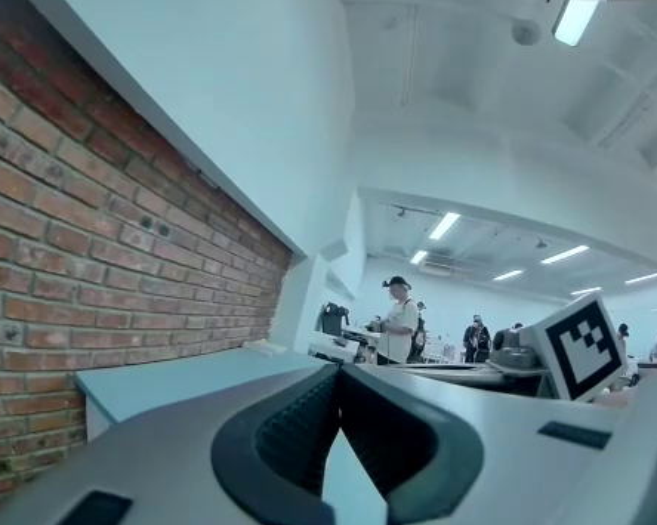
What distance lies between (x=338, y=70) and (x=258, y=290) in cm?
163.1

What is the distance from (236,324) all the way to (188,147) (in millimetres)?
884

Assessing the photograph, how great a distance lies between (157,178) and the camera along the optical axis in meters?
0.541

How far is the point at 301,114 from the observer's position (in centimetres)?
100.1

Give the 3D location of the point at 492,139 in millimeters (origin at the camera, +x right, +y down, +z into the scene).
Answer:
(1592, -1193, 1704)

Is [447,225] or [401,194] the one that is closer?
[401,194]

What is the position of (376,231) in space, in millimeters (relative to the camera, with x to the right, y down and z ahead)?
(1119, -724, 5091)

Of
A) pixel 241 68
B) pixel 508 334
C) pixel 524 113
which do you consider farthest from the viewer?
pixel 524 113

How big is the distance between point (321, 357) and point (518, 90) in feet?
10.277

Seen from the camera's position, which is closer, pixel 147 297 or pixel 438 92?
pixel 147 297

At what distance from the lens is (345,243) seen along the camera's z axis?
1.743m

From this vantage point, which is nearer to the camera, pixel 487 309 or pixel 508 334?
pixel 508 334

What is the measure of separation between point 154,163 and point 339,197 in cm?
136.1

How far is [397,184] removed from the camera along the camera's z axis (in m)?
1.736

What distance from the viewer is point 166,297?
2.185 feet

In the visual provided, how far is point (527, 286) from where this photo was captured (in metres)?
4.814

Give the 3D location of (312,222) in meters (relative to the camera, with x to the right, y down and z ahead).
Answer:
(-0.109, -0.278, 1.533)

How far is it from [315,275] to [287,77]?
129.4 centimetres

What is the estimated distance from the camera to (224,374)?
77.4cm

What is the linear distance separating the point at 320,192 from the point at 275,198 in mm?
615

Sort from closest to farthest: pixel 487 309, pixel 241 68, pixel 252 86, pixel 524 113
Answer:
pixel 241 68, pixel 252 86, pixel 524 113, pixel 487 309

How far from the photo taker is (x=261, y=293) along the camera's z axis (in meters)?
1.321

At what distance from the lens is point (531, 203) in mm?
1533
